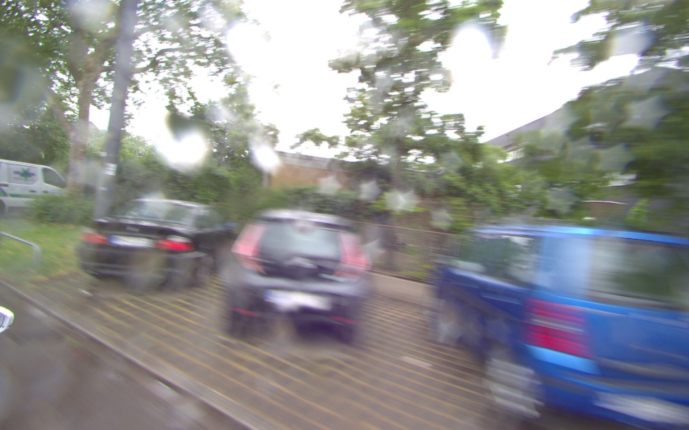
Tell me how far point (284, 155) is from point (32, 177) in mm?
10930

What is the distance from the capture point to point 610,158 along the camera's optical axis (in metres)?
6.37

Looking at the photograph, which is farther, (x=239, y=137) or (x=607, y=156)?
(x=239, y=137)

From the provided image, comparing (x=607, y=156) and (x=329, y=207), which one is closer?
(x=607, y=156)

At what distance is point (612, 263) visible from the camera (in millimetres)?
3751

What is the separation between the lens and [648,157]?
20.3 feet

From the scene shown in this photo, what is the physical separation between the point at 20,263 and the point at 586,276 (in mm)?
8248

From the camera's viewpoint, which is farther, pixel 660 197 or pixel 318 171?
pixel 318 171

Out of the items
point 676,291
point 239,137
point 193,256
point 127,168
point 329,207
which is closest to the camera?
point 676,291

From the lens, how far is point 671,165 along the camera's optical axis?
21.6 ft

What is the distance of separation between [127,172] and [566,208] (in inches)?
784

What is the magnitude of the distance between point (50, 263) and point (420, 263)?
7.68 metres

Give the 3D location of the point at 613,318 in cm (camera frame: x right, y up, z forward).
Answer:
(190, -64, 252)

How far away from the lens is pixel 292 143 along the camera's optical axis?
1886cm

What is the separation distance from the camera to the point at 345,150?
1891 centimetres

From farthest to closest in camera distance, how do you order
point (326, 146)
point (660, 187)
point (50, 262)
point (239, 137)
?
1. point (326, 146)
2. point (239, 137)
3. point (660, 187)
4. point (50, 262)

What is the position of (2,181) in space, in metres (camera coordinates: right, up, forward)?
(-10.78, 1.32, 11.12)

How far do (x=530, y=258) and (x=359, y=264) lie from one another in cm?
174

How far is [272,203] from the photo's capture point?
464 inches

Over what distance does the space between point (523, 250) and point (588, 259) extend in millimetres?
682

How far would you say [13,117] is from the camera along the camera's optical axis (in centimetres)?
2667

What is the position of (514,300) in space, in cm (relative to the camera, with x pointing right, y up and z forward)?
(147, -64, 310)

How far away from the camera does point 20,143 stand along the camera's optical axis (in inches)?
1000
